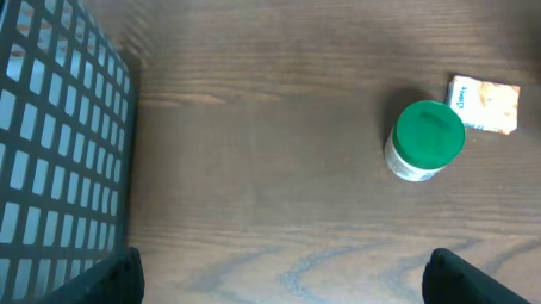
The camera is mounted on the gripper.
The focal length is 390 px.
Roughly how far is the spot at (x=176, y=246) from the spot at (x=191, y=225) in the actual scene? Report lengths in centimetres.
Answer: 2.8 cm
am i right that the spot at (x=426, y=261) is further from camera than the spot at (x=82, y=128)
(yes/no)
Answer: Yes.
Which is closer to the camera if you compare the spot at (x=191, y=225) and the spot at (x=5, y=54)?
Answer: It's the spot at (x=5, y=54).
How far does the camera sit from the spot at (x=398, y=28)? Report lengths in centimetres.
Answer: The camera is 49.4 cm from the spot at (x=398, y=28).
what depth is the spot at (x=433, y=210) at
Report lengths in centimetres.
Answer: Close to 43.1 cm.
Can you tell how far the spot at (x=176, y=246) is from the camera? Report lengths in centimetres.
Answer: Roughly 45.6 cm.
